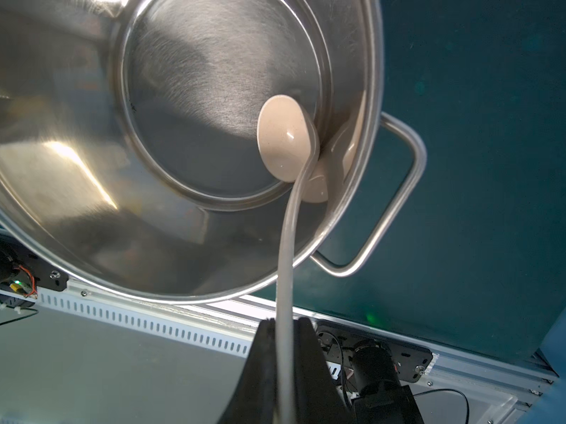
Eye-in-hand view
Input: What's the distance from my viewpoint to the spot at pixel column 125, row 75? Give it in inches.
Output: about 10.7 in
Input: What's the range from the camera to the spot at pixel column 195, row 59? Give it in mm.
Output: about 268 mm
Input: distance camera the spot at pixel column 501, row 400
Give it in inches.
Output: about 17.6 in
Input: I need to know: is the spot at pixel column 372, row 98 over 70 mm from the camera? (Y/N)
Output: Y
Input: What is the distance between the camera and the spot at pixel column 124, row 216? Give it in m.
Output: about 0.239 m
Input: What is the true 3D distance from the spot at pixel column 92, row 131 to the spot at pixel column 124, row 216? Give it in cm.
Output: about 9.2 cm
